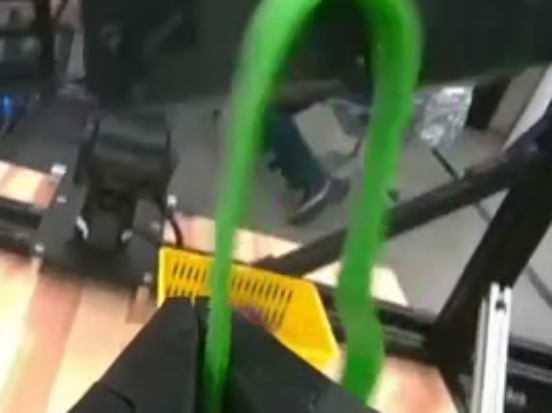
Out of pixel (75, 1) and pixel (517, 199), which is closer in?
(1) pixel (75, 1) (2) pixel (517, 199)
1
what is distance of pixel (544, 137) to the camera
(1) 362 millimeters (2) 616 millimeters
2
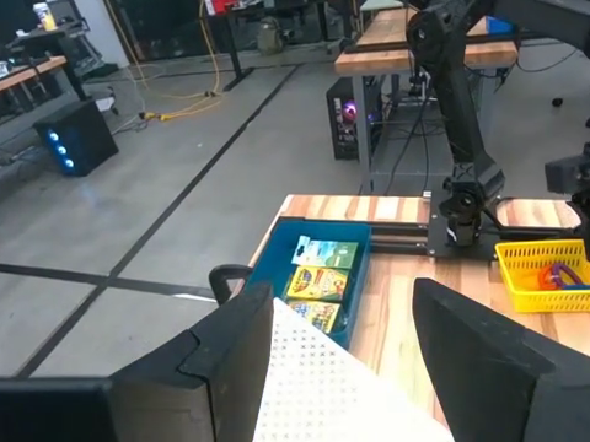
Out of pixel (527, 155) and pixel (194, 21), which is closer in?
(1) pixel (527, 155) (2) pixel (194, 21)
1
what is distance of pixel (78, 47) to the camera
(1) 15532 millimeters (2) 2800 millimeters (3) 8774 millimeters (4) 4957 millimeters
4
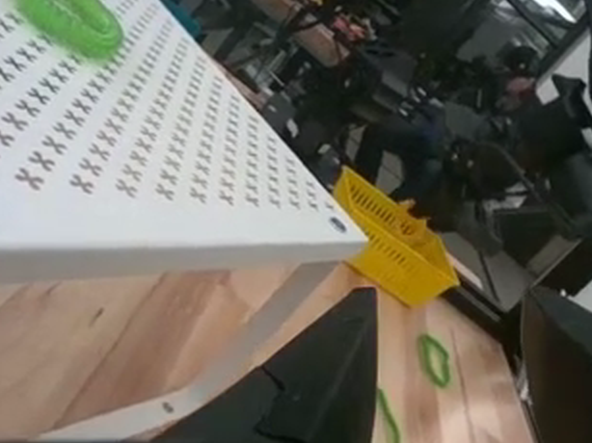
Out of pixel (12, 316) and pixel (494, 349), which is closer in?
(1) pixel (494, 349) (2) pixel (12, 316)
2
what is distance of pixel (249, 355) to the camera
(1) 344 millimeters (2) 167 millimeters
1
